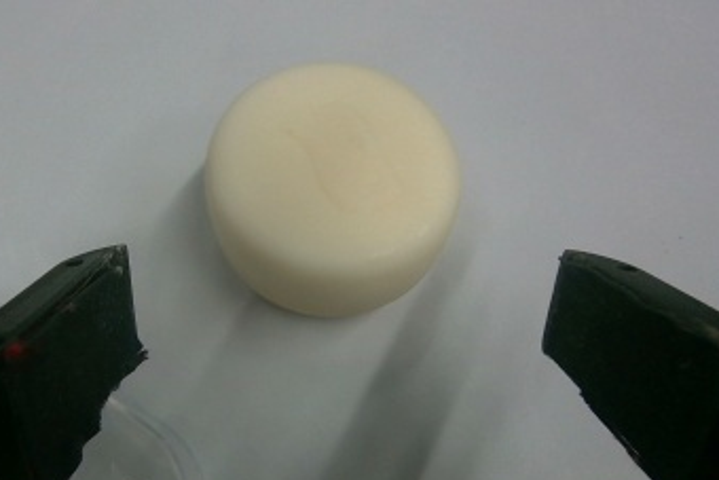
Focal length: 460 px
[INFO] the cream-white round soap bar at <333, 174> grip opening: 61 millimeters
